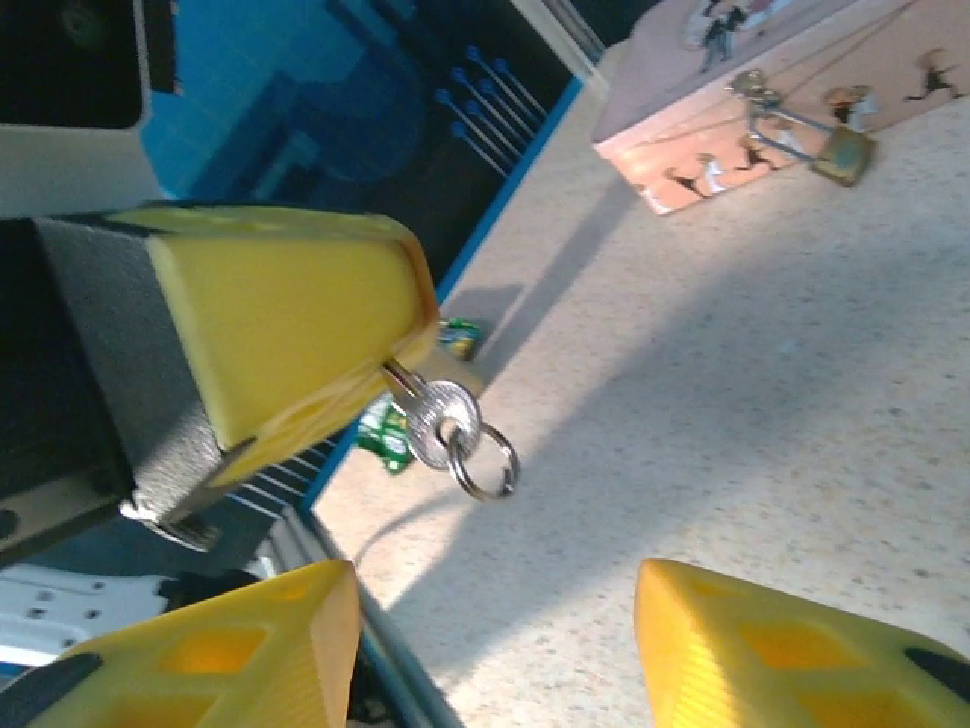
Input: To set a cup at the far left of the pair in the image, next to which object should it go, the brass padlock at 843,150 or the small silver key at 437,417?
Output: The small silver key.
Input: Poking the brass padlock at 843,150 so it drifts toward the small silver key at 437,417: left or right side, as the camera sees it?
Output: Right.
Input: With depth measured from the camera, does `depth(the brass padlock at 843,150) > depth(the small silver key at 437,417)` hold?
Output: Yes.
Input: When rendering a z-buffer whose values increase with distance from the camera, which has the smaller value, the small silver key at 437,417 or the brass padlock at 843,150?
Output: The small silver key.
